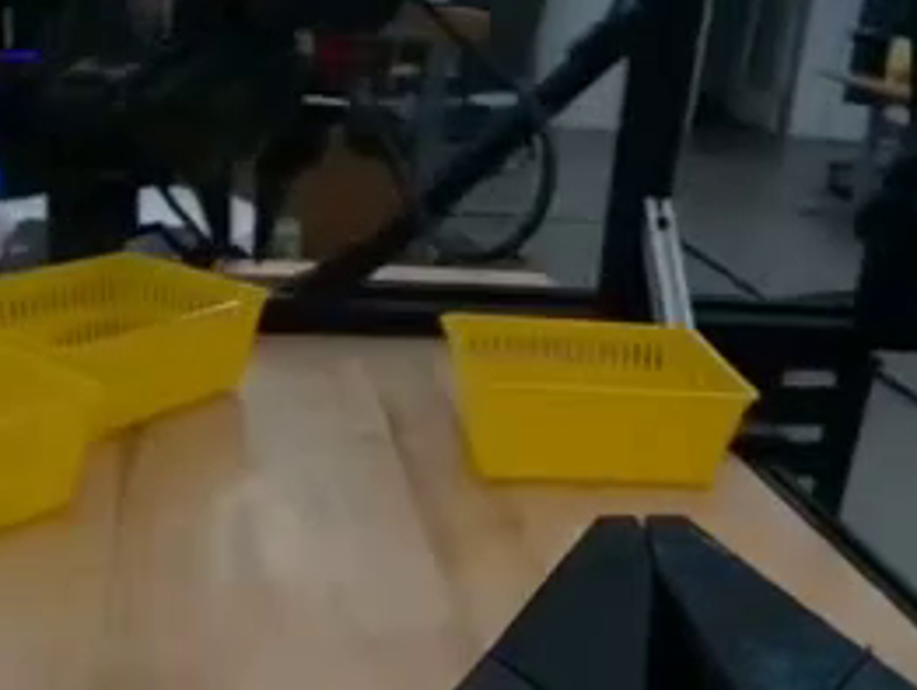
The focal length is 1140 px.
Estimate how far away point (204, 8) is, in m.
0.51
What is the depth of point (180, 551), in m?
0.48
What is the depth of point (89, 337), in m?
0.65
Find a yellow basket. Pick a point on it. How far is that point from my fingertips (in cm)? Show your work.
Where the fingertips would meet: pixel (659, 578), depth ≈ 11.0 cm
Yellow basket: pixel (603, 404), depth ≈ 57.6 cm
Forward = object depth − fingertip depth = 57.6 − 11.0 = 46.6 cm
Right of the fingertips ≈ 1.5 cm
Down from the fingertips ≈ -0.7 cm
Total distance = √(forward² + right² + down²) = √(46.6² + 1.5² + (-0.7)²) = 46.6 cm
